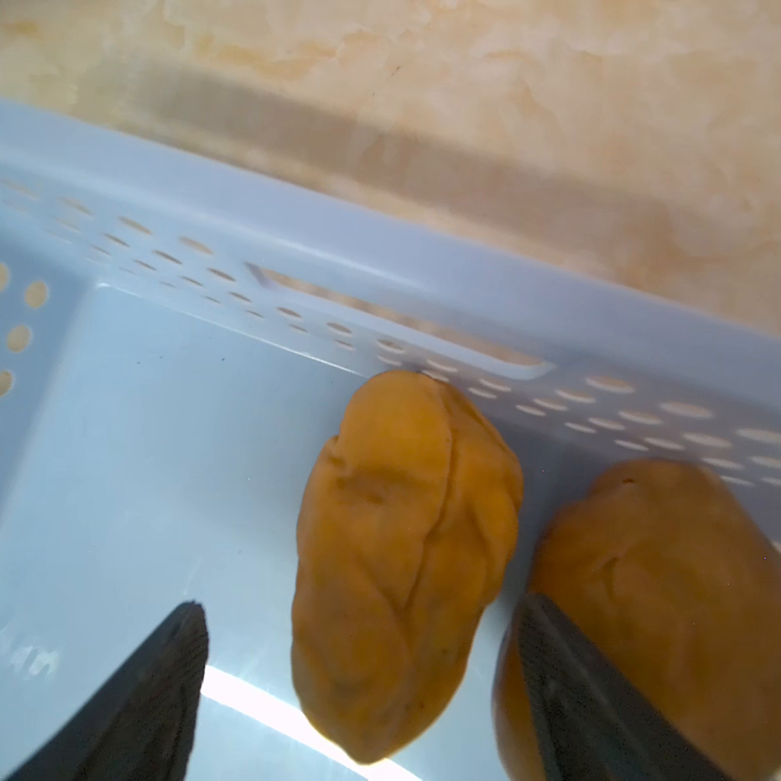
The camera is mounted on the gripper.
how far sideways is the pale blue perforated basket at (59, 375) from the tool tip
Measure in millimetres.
left by 109 millimetres
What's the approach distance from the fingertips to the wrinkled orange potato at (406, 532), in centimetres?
1.2 centimetres
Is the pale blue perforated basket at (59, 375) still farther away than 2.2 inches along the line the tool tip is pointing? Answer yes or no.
yes
